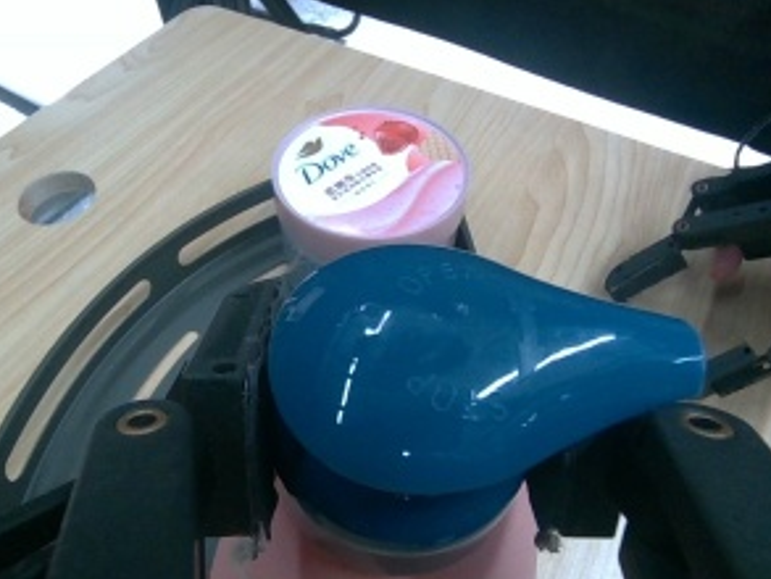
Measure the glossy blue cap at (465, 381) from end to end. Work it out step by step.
Physical size ≈ 4.9 cm
Opposite edges: (275, 334), (622, 420)
Size in the image = sqrt((622 - 275)^2 + (420 - 334)^2) = 357 px
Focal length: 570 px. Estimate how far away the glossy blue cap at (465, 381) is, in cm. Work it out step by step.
Distance from the camera = focal length * physical size / size in the image = 570 * 4.9 / 357 = 7.8 cm
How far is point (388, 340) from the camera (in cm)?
7.7
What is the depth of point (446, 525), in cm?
8.0
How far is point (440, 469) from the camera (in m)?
0.071
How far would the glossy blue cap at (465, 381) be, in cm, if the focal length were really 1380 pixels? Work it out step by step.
Distance from the camera = focal length * physical size / size in the image = 1380 * 4.9 / 357 = 18.9 cm
